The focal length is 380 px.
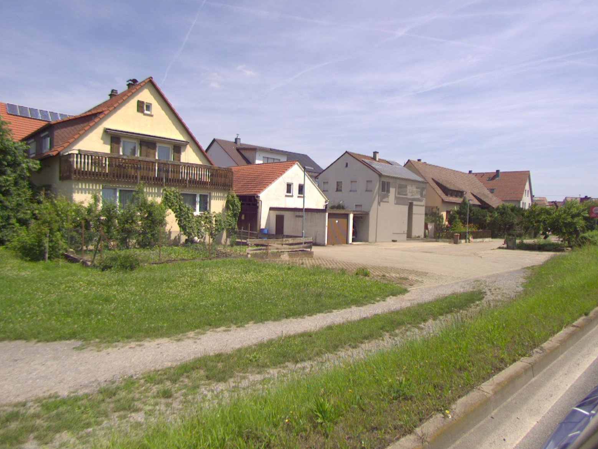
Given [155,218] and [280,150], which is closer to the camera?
[155,218]

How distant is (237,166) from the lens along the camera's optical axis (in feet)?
126

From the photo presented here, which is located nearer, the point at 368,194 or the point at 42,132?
the point at 42,132

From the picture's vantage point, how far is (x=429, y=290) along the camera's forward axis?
35.1 ft

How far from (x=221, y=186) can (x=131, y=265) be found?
1189 centimetres

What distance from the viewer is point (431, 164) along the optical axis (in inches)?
2404

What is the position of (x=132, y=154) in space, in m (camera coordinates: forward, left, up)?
(21.28, 9.55, 3.82)

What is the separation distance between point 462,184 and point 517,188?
2301cm

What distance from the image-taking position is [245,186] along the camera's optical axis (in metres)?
32.5

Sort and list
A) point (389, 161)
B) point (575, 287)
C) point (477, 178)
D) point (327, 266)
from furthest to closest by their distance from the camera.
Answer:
1. point (477, 178)
2. point (389, 161)
3. point (327, 266)
4. point (575, 287)

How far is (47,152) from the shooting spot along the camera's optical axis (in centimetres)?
1939

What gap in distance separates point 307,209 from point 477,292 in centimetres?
1860

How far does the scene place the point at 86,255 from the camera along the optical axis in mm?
15078

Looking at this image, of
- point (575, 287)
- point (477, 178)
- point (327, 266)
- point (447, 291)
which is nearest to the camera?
point (575, 287)

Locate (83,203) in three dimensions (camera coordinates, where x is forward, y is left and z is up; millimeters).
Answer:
(17568, 10236, 954)

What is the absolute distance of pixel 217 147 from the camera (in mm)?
46574

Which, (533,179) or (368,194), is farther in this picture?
(533,179)

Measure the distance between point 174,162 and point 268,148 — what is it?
110 ft

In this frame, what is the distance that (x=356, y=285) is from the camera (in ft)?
33.2

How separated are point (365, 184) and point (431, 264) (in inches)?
1080

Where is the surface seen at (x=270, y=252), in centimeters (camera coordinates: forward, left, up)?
(1673, 128, -118)

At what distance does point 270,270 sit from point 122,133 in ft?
44.6

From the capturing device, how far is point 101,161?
17.8 meters
